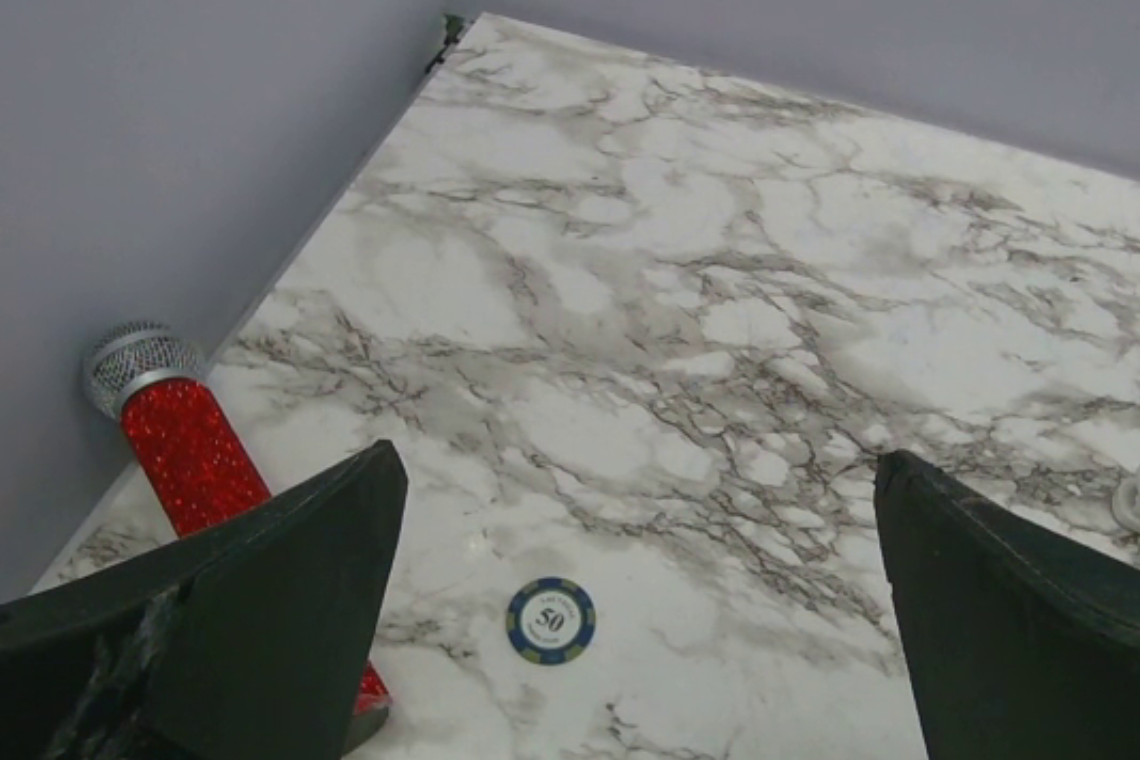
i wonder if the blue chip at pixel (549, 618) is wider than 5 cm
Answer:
no
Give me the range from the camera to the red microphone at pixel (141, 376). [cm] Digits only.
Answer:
37.7
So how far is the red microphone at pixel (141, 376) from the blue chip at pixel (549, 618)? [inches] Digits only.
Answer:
8.5
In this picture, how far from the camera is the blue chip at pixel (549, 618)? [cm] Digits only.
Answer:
37.5
